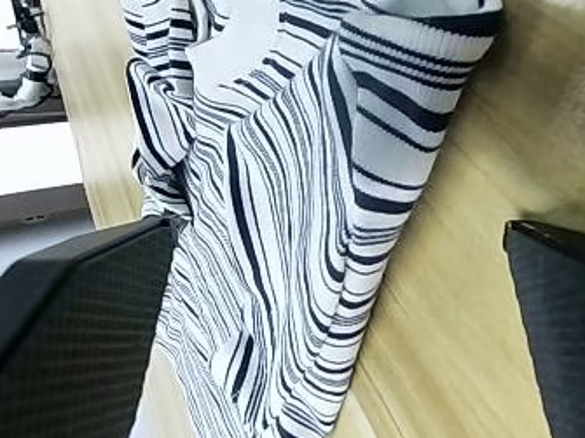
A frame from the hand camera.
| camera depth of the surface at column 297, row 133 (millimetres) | 142 |
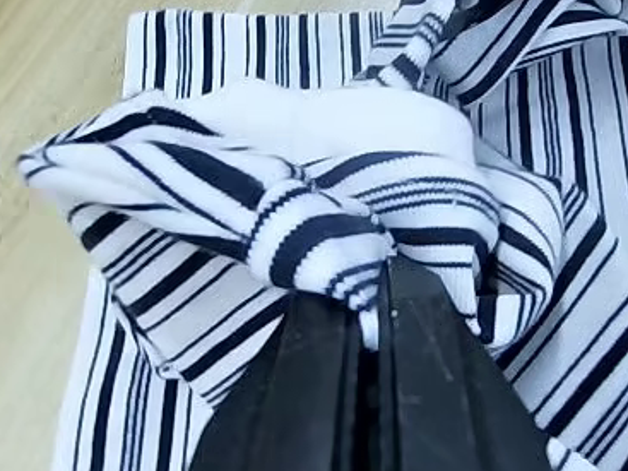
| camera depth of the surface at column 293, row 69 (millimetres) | 191 |
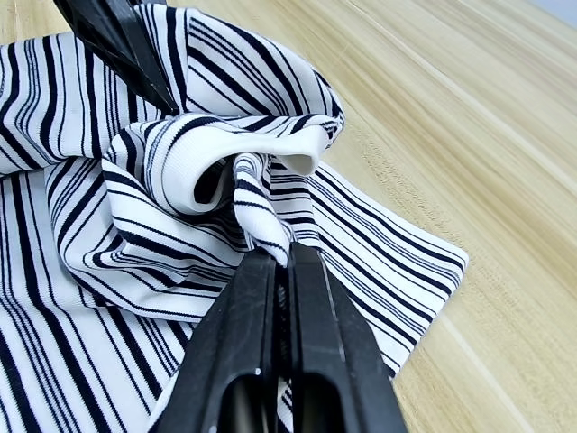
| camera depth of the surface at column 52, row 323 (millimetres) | 108 |
